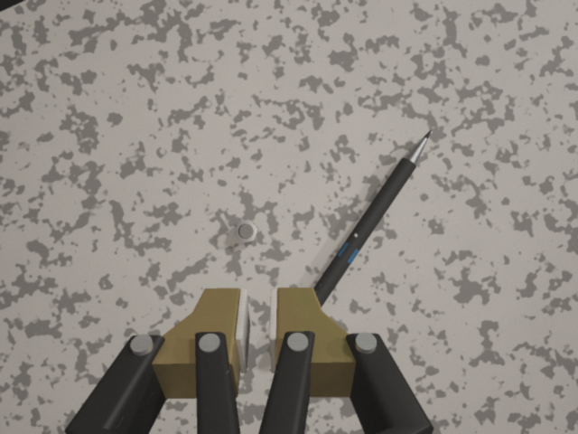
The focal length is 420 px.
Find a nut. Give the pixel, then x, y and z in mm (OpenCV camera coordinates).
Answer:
[238, 228], at (-22, 5, 188)

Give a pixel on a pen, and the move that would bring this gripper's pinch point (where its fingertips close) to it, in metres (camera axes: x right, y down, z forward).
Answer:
(368,221), offset (0.043, -0.022, 0.073)

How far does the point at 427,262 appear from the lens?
194 millimetres

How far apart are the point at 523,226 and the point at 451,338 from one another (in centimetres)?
6.2

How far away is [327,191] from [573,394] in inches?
5.81

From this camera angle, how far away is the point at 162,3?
0.195 m

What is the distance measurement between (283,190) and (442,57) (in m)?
0.097

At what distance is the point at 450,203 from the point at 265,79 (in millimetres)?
104

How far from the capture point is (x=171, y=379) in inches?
3.79

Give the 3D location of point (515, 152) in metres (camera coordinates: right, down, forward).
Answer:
(0.106, -0.030, 0.196)

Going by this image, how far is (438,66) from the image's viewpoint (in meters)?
0.197

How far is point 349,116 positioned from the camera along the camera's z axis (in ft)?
0.640

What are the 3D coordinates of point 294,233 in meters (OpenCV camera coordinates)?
(0.003, 0.008, 0.193)

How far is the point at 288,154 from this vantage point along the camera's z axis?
0.637ft

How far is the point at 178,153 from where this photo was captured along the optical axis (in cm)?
19.3

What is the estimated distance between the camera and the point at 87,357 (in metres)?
0.190
